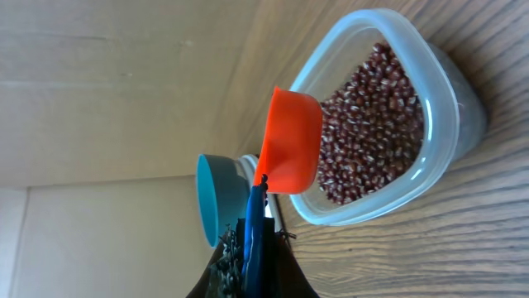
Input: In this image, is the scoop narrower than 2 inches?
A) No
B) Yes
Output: B)
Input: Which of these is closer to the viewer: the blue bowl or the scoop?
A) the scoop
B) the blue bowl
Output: A)
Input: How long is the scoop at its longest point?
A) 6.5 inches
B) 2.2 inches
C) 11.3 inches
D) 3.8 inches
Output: B)
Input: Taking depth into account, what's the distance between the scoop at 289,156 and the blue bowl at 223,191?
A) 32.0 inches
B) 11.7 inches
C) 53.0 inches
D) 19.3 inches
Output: B)
